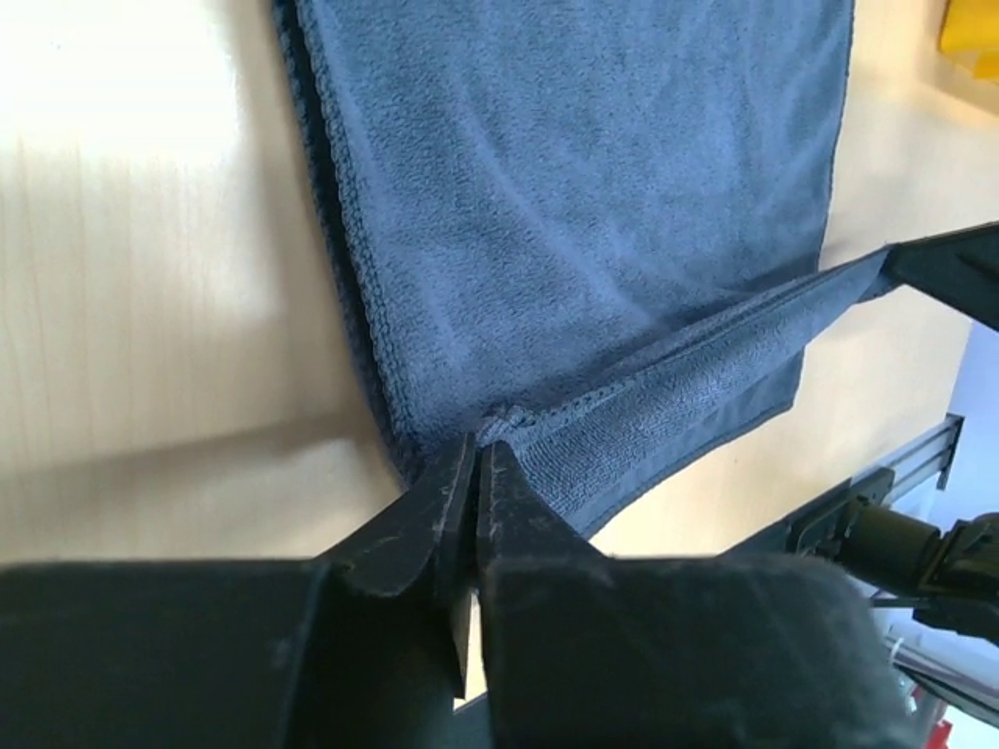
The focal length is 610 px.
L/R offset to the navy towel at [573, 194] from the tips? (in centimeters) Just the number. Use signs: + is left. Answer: -2.9
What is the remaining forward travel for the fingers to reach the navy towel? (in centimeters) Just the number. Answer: 9.3
